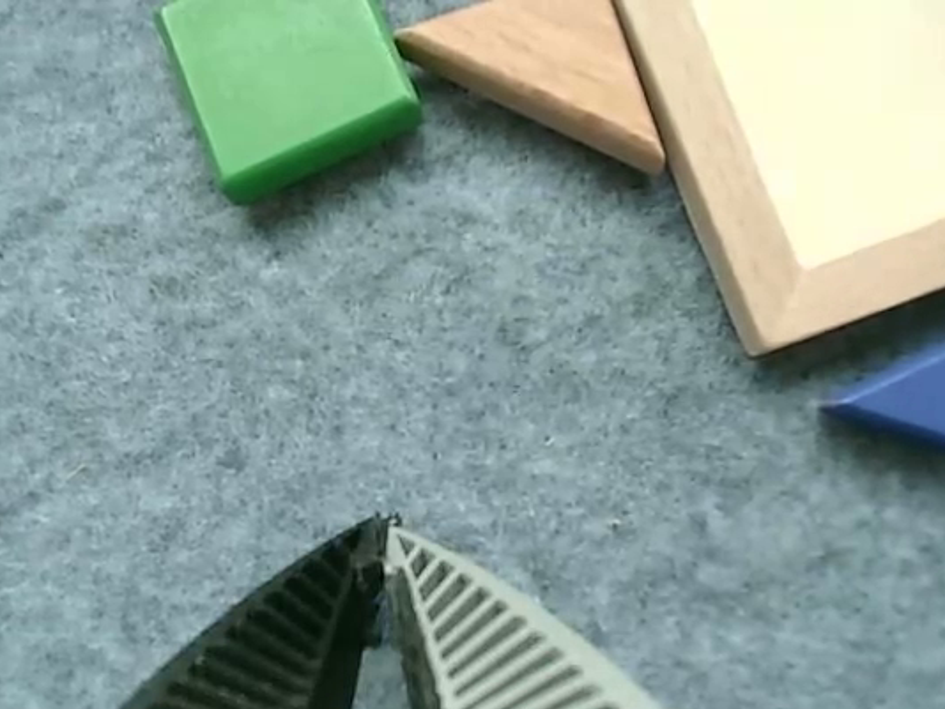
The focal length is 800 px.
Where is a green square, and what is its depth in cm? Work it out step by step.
Location: (296, 83)
Endpoints: (192, 110), (387, 28)
Span in pixels = √((387 - 192)² + (110 - 28)²) = 212 px
True span ≈ 3.4 cm
Depth = focal length × true span / span in pixels = 800 × 3.4 / 212 = 12.8 cm
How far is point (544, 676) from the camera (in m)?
0.09
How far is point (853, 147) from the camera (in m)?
0.12
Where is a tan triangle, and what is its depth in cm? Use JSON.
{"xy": [553, 60], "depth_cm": 12.6}
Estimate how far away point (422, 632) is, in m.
0.10
